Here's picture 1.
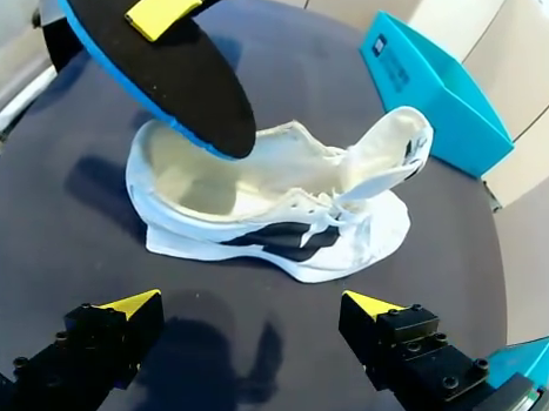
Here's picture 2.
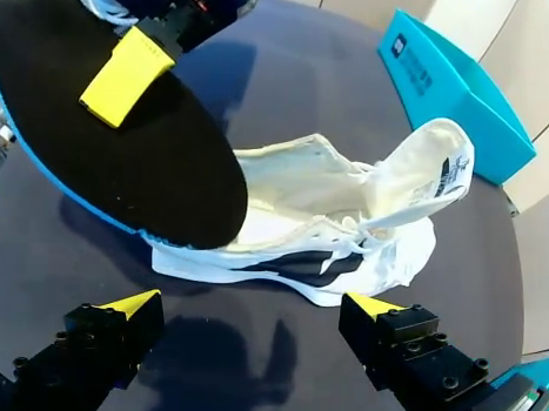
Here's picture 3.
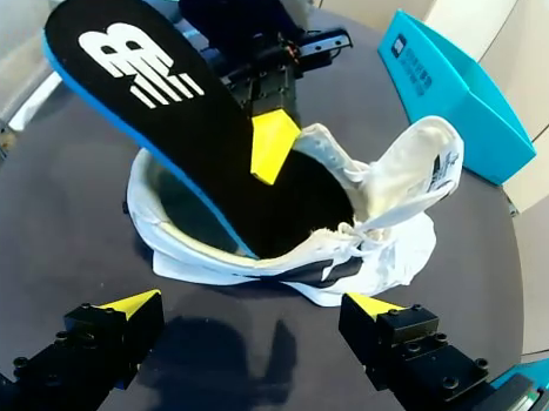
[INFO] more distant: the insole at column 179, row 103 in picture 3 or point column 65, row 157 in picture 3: point column 65, row 157 in picture 3
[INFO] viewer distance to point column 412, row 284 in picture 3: 10 inches
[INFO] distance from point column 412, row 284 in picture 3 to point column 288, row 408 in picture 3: 8 inches
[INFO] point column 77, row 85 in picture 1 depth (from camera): 11 inches
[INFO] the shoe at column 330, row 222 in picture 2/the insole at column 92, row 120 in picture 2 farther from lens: the shoe
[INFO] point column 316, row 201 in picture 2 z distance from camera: 8 inches
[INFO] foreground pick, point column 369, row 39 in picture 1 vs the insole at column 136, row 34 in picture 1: the insole at column 136, row 34 in picture 1
